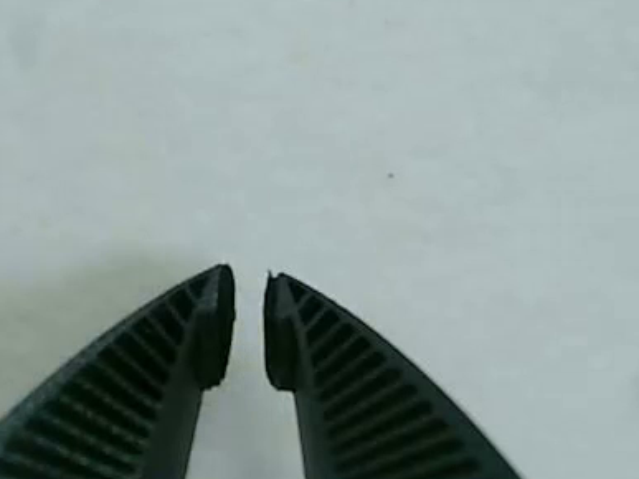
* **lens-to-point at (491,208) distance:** 18 cm
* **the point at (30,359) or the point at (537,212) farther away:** the point at (537,212)
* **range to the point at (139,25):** 17 cm
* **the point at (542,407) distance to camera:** 18 cm
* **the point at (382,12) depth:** 18 cm
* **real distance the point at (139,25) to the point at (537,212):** 11 cm
